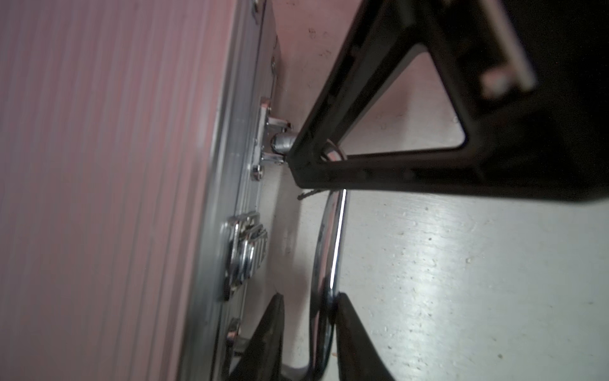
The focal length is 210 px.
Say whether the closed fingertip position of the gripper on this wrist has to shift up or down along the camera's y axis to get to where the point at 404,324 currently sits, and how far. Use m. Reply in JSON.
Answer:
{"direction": "down", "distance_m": 0.021}

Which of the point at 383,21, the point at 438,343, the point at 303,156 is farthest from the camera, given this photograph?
the point at 438,343

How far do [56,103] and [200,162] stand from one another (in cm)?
5.2

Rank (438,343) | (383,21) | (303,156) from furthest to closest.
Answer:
(438,343), (303,156), (383,21)

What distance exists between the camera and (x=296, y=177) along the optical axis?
95mm

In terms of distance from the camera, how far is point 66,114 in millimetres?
71

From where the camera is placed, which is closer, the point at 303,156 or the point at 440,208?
the point at 303,156

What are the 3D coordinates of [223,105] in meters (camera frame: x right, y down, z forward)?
(-0.028, -0.026, 0.072)

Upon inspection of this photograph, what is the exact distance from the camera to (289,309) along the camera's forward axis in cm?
12.0

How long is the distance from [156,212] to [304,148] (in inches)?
2.22

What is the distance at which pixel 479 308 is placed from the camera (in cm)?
11.9

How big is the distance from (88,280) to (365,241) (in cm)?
11.7

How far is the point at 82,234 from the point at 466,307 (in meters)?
0.177

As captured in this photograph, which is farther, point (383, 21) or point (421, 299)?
point (421, 299)

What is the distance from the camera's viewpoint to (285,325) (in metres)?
0.120

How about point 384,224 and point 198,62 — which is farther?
point 384,224

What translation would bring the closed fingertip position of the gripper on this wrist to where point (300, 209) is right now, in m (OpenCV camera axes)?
(-0.002, -0.039, 0.028)

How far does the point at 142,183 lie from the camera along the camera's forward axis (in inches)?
2.76

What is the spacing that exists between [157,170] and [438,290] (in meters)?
0.146

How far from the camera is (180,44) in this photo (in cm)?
7.1

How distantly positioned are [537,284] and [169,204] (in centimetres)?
18.8

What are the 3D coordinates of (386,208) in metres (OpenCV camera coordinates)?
(0.047, 0.011, 0.122)

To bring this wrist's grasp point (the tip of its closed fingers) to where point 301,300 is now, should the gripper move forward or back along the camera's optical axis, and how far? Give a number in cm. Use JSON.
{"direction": "forward", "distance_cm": 2.5}

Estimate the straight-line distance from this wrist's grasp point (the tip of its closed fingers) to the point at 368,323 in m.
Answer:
0.048

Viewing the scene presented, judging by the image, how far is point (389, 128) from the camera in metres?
0.125

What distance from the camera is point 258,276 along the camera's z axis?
0.121 m

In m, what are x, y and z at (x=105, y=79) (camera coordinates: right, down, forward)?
(-0.063, -0.032, 0.068)
